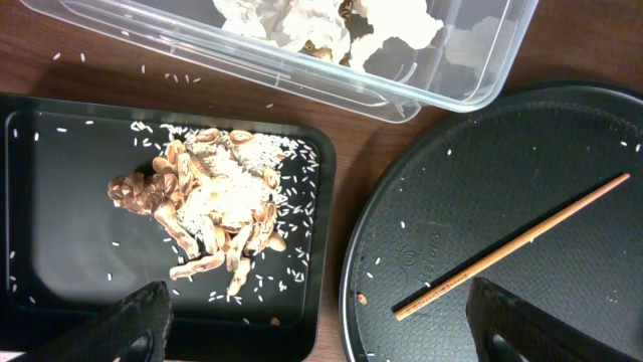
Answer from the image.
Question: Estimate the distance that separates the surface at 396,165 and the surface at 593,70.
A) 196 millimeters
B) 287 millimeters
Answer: A)

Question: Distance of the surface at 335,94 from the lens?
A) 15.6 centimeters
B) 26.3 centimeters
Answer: B)

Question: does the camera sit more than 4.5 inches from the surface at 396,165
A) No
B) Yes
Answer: B)

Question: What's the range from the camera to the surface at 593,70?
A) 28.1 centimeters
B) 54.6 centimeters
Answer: A)

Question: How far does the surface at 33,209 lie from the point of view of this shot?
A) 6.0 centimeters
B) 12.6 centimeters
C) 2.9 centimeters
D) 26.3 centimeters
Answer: D)

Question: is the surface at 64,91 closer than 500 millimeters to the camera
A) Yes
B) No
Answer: A)

